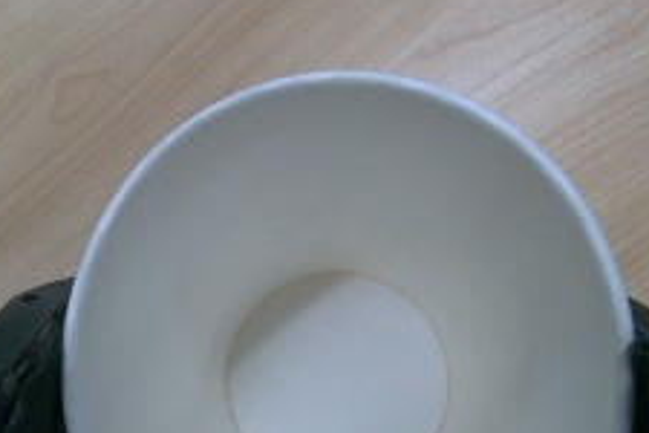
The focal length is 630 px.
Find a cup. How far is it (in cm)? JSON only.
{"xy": [347, 382], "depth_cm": 14.4}
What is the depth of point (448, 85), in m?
0.166
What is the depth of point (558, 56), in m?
0.164
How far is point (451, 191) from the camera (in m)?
0.096
